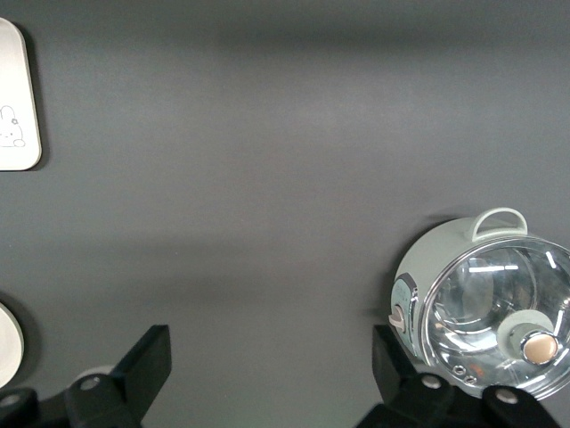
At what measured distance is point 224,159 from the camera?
0.54 metres

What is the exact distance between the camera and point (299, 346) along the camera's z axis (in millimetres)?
604

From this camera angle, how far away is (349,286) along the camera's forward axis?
0.58 m

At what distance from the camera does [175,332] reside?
1.971 ft

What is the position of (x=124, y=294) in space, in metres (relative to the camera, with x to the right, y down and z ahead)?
(-0.280, 0.136, 0.588)

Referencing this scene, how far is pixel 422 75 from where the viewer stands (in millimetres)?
517

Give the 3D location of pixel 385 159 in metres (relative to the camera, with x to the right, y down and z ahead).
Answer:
(0.154, -0.088, 0.541)

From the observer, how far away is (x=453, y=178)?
547 mm

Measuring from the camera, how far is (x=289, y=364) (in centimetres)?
61.1

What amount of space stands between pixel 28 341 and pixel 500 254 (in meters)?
0.80

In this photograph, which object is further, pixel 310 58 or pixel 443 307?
pixel 443 307

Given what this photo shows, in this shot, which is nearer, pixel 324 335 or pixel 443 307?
pixel 443 307

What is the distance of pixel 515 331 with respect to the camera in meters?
0.42

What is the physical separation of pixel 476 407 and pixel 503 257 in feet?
1.62

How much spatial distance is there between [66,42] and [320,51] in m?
0.38

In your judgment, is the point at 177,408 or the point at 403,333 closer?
the point at 403,333

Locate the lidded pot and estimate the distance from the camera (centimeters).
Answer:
[485, 308], 54.7 centimeters

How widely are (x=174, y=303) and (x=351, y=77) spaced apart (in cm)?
46.8
